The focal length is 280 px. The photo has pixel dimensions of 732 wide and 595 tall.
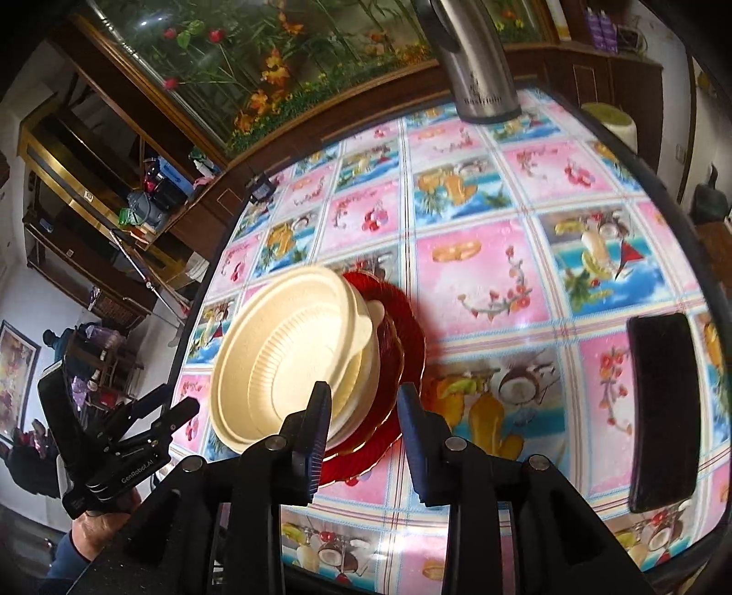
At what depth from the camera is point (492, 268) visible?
0.256 m

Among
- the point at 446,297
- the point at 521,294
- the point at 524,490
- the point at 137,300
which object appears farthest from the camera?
the point at 137,300

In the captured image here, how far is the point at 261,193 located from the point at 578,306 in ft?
2.192

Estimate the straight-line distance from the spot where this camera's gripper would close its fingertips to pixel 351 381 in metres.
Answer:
0.025

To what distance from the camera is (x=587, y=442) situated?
145 millimetres

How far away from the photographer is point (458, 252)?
0.285 meters

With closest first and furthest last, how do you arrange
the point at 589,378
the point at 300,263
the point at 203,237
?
1. the point at 589,378
2. the point at 300,263
3. the point at 203,237

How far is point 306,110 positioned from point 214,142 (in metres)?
0.577

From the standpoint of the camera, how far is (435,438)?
82mm

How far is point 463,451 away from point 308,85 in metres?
1.481

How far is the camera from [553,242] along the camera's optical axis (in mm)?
232

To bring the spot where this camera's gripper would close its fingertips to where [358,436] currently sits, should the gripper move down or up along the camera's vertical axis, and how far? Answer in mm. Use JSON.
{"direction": "down", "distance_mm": 56}

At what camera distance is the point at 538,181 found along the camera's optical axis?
0.896 feet

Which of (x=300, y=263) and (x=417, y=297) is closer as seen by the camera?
(x=417, y=297)

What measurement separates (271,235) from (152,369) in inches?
108.16

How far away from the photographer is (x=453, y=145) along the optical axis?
1.258 feet

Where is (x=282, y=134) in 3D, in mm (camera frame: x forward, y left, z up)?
(1142, 392, 898)

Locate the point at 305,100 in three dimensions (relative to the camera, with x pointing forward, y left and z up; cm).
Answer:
(103.1, 26.6, 102.6)

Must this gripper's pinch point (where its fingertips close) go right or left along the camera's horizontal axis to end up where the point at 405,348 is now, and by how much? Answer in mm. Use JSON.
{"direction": "right", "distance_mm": 34}

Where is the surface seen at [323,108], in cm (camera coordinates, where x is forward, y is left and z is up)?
(102.1, 17.6, 95.1)

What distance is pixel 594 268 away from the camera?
0.648 ft

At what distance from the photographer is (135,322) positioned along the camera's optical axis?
125.60 inches

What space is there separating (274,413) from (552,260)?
29.3 cm

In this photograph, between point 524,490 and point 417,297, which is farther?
point 417,297

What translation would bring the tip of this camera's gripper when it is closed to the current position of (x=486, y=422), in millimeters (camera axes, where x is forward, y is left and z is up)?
(67, -97, -47)

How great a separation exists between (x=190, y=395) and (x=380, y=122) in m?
0.696

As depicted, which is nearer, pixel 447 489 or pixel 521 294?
pixel 447 489
